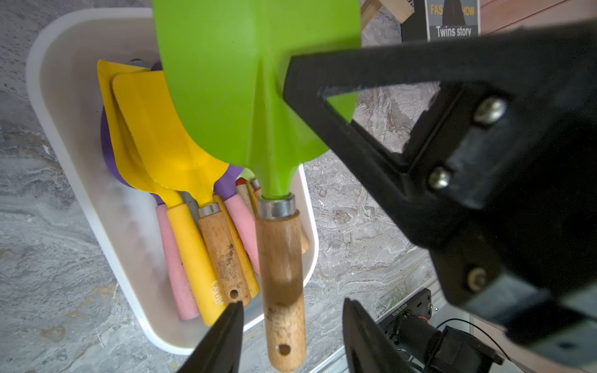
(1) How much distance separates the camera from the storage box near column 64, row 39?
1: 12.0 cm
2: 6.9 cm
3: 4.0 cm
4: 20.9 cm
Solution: 1
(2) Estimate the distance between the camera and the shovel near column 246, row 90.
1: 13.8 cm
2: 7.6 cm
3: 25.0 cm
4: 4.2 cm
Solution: 2
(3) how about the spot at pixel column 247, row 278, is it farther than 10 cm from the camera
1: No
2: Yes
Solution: 2
